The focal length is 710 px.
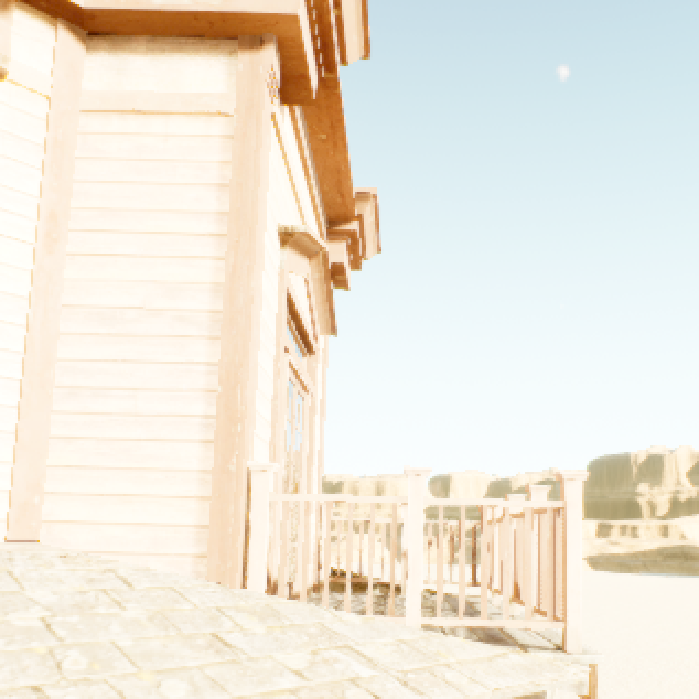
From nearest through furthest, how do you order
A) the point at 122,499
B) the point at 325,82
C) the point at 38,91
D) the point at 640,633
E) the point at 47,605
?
the point at 47,605, the point at 122,499, the point at 38,91, the point at 325,82, the point at 640,633

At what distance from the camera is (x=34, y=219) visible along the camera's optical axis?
4503mm

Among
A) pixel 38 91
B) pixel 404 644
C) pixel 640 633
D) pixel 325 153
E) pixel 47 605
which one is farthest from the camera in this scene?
pixel 640 633

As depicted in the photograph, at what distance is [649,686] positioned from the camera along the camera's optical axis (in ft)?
62.8

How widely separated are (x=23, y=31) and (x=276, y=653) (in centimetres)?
398

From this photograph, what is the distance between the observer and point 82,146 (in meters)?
4.76

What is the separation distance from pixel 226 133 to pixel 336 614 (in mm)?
3033

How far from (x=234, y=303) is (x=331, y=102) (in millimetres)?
2587

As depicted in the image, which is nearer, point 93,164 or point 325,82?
point 93,164

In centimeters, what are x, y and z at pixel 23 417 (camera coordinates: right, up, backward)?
(-187, -42, -418)

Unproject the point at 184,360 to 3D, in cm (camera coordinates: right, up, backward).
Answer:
(-98, -10, -434)

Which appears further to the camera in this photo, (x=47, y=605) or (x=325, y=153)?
(x=325, y=153)

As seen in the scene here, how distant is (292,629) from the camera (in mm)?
3435

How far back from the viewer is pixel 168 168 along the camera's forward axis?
469 centimetres

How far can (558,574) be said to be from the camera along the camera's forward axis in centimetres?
429

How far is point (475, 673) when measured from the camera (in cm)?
327

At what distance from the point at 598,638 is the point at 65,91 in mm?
31585

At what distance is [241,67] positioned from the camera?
4812mm

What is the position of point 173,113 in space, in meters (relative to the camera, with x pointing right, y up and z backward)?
(-1.09, 1.43, -4.78)

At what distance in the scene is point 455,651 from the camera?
11.6ft

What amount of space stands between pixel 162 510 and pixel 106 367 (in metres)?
0.93

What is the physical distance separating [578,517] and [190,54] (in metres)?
3.79

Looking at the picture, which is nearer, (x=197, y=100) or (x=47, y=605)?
(x=47, y=605)
